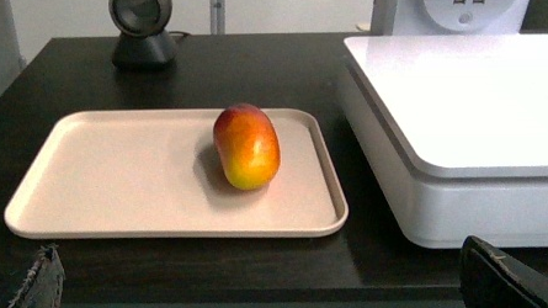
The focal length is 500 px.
Distance the end effector must still advance to come level with the tray near column 117, row 181?
roughly 0.331 meters
How far are the fingers' ends from the mango near column 247, row 146?
roughly 0.355 meters
Looking at the image, is the tray near column 117, row 181 situated on the gripper's left or right?
left
